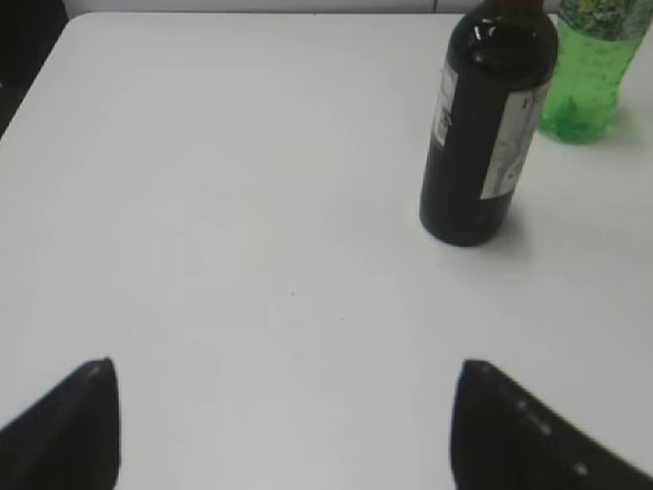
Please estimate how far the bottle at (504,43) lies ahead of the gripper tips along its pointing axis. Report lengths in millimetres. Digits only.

245

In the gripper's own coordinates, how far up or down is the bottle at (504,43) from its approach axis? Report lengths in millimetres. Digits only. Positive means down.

-49

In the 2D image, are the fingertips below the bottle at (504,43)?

Yes

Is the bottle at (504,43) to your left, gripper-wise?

No

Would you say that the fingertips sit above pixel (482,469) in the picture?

Yes

